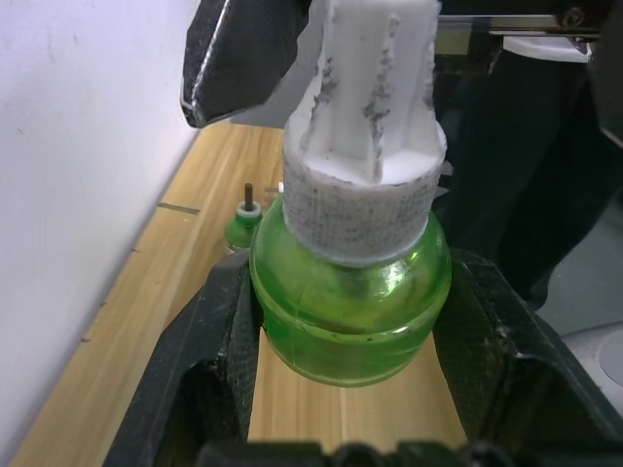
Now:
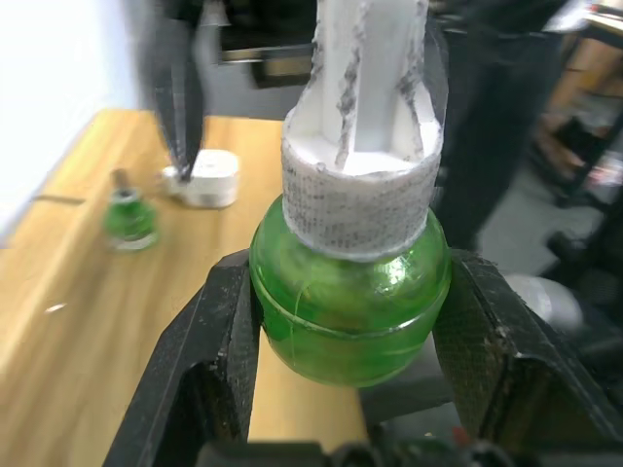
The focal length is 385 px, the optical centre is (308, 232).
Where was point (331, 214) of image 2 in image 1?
moved
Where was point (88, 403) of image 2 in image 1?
hidden
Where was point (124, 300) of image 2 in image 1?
hidden
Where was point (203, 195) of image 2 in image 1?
hidden
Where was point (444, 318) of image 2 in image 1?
on the gripper
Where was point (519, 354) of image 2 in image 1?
on the gripper
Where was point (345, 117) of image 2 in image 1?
moved
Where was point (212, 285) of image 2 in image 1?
on the gripper
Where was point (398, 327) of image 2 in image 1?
on the gripper
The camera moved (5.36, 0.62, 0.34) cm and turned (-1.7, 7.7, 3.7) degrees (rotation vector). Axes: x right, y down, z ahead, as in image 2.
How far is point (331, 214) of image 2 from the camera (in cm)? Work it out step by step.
In image 1: it moved, so can't triangulate
Estimated depth ≈ 5.7 cm
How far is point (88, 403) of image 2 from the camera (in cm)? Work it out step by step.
In image 1: hidden, so can't triangulate
Estimated depth ≈ 22.9 cm
